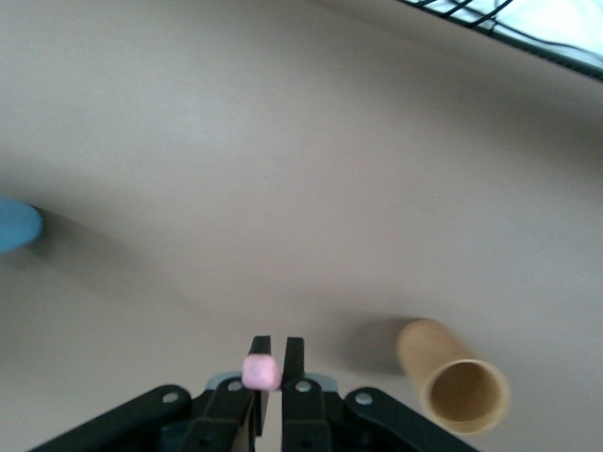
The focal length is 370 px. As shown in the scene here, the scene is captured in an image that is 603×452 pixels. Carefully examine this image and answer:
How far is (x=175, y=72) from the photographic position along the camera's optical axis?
18.32 inches

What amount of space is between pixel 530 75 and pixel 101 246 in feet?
1.953

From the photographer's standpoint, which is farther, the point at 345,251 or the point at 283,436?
the point at 345,251

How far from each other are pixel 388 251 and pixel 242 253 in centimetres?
18.9

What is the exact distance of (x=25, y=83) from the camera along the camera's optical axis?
47.3 centimetres

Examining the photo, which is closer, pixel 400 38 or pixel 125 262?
pixel 400 38

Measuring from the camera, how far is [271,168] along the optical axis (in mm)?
471

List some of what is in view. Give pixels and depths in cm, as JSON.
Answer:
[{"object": "pink chopstick", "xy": [261, 372], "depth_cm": 12.4}, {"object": "tan cup", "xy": [455, 387], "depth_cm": 43.2}, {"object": "blue cup", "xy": [14, 226], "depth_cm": 43.0}]

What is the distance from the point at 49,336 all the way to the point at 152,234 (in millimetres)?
204

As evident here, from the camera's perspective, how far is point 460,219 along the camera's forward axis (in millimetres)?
467

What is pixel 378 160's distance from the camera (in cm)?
46.5

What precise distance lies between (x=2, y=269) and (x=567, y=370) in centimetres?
77.0

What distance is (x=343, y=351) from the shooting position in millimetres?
485

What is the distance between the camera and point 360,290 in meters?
0.478

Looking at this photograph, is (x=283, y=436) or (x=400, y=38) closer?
(x=283, y=436)

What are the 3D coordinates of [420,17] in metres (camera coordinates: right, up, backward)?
(0.148, 0.260, -0.450)

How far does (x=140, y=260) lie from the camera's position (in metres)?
0.485

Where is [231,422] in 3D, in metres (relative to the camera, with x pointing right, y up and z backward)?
(-0.018, -0.052, -0.096)
